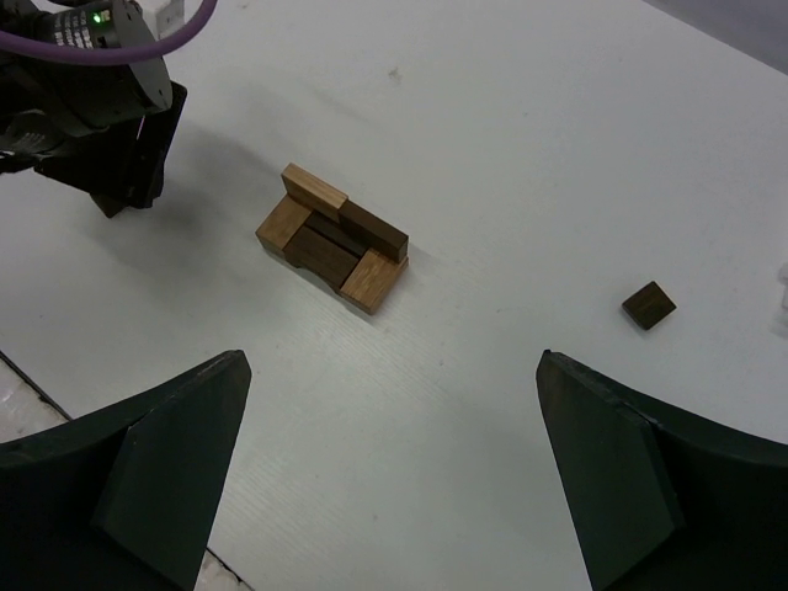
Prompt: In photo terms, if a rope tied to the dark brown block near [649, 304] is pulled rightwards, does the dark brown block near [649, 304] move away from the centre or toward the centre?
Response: away from the centre

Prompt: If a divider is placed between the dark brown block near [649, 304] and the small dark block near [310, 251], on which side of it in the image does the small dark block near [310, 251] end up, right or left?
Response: left

